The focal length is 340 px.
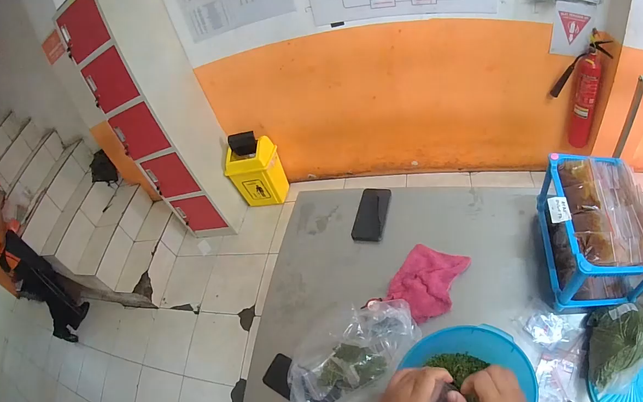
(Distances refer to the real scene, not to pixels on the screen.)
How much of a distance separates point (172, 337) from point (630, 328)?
2141 mm

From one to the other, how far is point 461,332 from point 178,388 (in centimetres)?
175.3

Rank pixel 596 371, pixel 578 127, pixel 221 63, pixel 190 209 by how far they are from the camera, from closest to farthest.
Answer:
1. pixel 596 371
2. pixel 578 127
3. pixel 221 63
4. pixel 190 209

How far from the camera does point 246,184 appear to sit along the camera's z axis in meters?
2.076

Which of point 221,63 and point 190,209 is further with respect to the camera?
point 190,209

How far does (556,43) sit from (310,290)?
5.045 ft

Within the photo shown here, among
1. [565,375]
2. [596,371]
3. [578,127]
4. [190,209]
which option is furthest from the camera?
[190,209]

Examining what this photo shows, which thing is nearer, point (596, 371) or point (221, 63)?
point (596, 371)

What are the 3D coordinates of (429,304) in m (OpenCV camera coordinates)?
(0.216, 0.211, 0.632)

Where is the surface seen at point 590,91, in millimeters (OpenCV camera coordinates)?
(1258, -609, 1195)

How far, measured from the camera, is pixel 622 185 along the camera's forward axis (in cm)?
48.7

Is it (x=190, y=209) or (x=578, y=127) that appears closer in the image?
(x=578, y=127)

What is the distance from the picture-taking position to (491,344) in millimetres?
410

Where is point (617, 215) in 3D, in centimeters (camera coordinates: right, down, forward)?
(55.4, 0.8, 45.3)

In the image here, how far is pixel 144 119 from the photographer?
1.448 m

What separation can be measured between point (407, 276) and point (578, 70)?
1.404 m

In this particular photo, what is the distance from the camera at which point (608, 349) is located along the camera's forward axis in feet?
1.273

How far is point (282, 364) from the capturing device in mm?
663

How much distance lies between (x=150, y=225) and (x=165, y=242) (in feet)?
0.656

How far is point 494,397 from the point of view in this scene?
0.267m

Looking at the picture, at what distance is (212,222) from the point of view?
6.823 feet

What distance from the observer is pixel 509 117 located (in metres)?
1.613

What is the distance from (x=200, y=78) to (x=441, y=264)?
5.617ft
